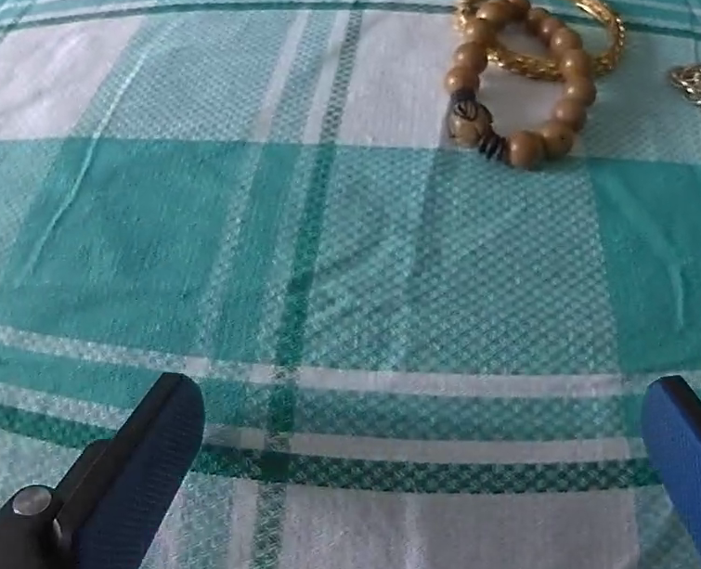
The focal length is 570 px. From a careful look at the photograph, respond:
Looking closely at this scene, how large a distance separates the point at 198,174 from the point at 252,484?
9.1 cm

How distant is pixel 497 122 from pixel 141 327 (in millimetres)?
120

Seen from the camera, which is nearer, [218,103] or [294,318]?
[294,318]

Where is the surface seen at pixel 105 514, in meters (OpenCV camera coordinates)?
(-0.038, 0.036, 0.078)

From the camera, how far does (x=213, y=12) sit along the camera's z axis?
0.690ft

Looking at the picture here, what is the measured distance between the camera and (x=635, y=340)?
12.8cm

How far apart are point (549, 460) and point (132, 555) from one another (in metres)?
0.086

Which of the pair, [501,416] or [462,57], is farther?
[462,57]

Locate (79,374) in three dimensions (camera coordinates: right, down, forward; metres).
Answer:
(-0.068, 0.024, 0.132)

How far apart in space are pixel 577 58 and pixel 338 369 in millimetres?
124

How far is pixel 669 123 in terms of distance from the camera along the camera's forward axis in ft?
0.545

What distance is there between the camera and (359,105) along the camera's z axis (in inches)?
6.93

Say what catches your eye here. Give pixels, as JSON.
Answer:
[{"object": "gold bangle", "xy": [609, 25]}, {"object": "brown wooden bead bracelet", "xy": [518, 91]}]

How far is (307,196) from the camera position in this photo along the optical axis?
15.7cm

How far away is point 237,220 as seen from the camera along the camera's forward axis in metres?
0.154

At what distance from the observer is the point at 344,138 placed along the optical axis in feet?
0.554

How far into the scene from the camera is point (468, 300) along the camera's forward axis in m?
0.137

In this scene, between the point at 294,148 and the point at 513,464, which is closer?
the point at 513,464
